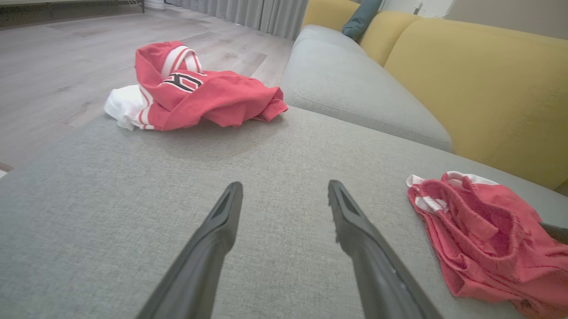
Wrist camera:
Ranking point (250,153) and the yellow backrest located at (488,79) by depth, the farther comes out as the yellow backrest located at (488,79).
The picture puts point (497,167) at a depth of 59.8 cm.
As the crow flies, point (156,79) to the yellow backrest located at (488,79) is 89.6 cm.
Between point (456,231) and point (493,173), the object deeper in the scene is point (493,173).
